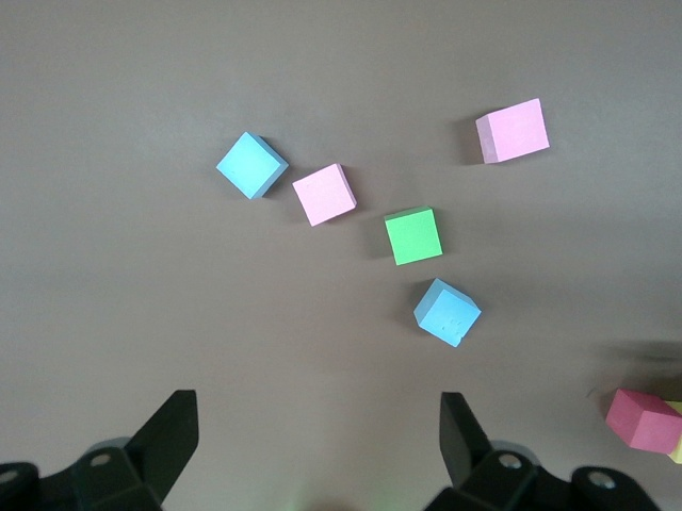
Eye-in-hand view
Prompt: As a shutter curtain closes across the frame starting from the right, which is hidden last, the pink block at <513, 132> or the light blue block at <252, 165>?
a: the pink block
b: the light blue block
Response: b

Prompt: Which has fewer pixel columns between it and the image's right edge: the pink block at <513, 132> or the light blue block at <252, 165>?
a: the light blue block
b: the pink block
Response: b

